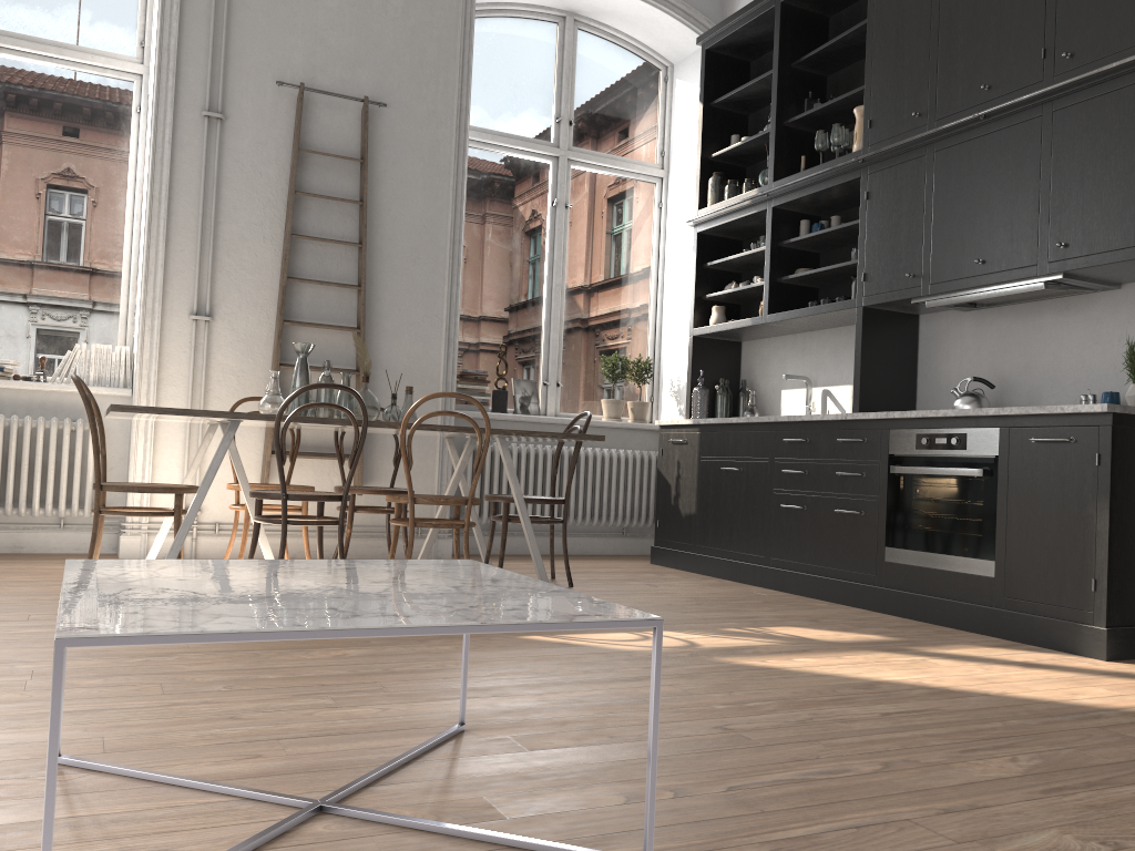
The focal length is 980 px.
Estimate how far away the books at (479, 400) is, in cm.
663.0
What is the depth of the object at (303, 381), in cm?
485.9
